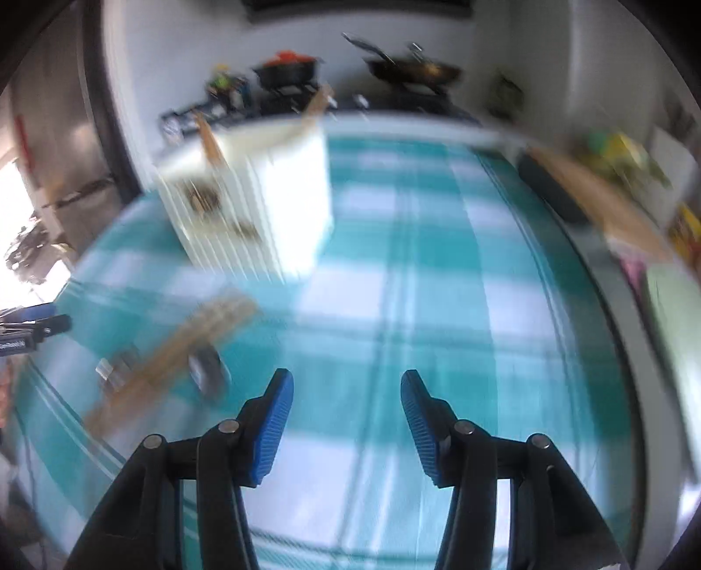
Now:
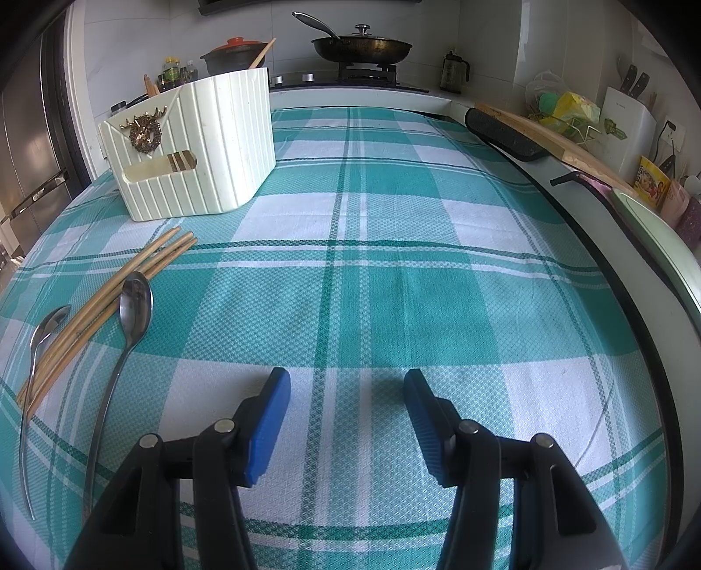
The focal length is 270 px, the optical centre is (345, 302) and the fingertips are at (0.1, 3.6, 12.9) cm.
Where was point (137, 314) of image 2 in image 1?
[211, 380]
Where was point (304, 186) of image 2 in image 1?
[359, 257]
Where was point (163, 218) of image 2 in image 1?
[224, 271]
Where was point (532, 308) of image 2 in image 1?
[538, 406]
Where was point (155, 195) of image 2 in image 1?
[216, 253]
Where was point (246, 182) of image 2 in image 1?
[306, 254]
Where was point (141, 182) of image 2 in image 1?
[202, 238]
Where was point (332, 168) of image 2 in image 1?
[385, 232]
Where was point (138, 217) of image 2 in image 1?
[196, 262]
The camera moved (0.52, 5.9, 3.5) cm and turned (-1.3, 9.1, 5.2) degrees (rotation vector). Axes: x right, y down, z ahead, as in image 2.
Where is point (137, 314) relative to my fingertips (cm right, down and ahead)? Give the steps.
Match in image 1: (211, 380)
Lens distortion: too large to triangulate
Estimated depth ≈ 13.0 cm
Right of the camera ≈ -12.9 cm
Down from the camera ≈ 0.7 cm
Offset = (right, down, depth) - fingertips = (-12.9, 0.7, 13.0) - (0.1, 3.6, 12.9) = (-13.0, -2.9, 0.1) cm
Between the fingers? no
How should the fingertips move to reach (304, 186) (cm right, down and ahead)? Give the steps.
Match in image 1: (359, 257)
Lens distortion: too large to triangulate
Estimated depth ≈ 24.4 cm
Right of the camera ≈ -4.0 cm
Down from the camera ≈ -11.4 cm
Offset = (right, down, depth) - fingertips = (-4.0, -11.4, 24.4) - (0.1, 3.6, 12.9) = (-4.1, -15.0, 11.5) cm
Between the fingers? no
